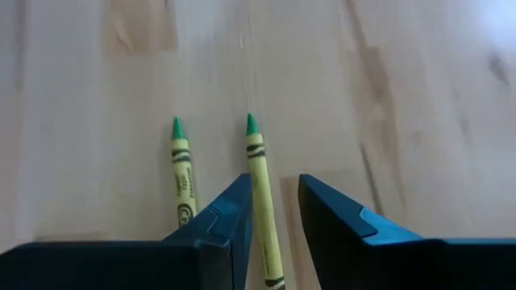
**how far to strafe and how far to raise or lower to aim at the yellow-green crayon located at [262, 196]
(Unit: inches)**
left: 0.3 inches, then down: 0.5 inches

**Determine the axial distance between the fingertips and the yellow-green crayon located at [262, 196]. (Unit: inches)**
0.5 inches

